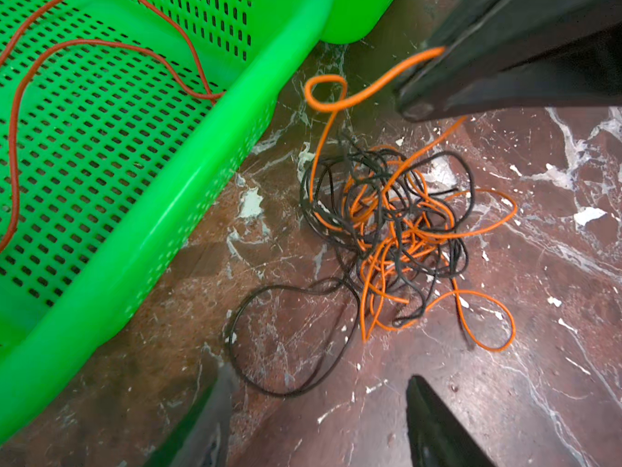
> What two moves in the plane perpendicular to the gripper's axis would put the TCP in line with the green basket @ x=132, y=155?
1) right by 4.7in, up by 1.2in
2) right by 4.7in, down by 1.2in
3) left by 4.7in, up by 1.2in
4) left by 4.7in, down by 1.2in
3
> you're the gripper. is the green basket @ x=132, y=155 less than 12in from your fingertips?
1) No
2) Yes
2
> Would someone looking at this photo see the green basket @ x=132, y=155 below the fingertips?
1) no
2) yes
1
